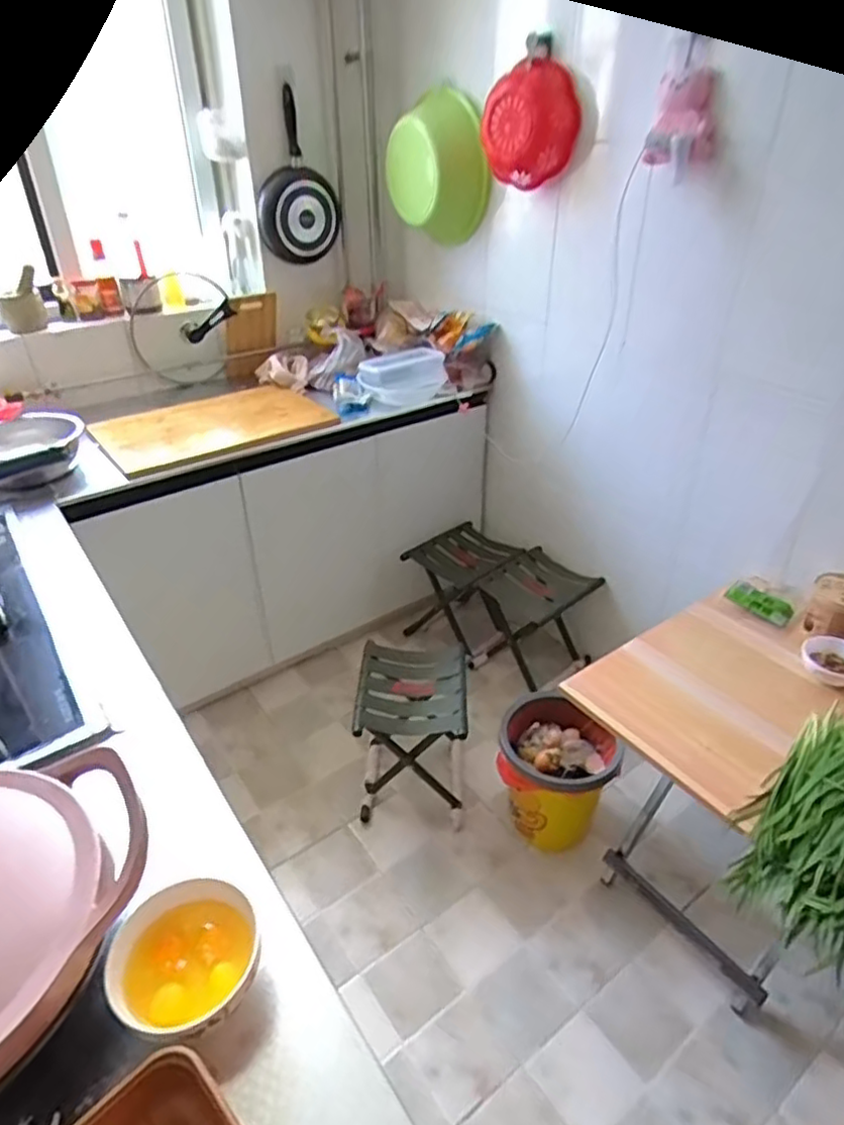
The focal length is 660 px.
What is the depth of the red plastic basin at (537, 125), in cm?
154.9
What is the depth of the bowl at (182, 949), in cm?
59.6
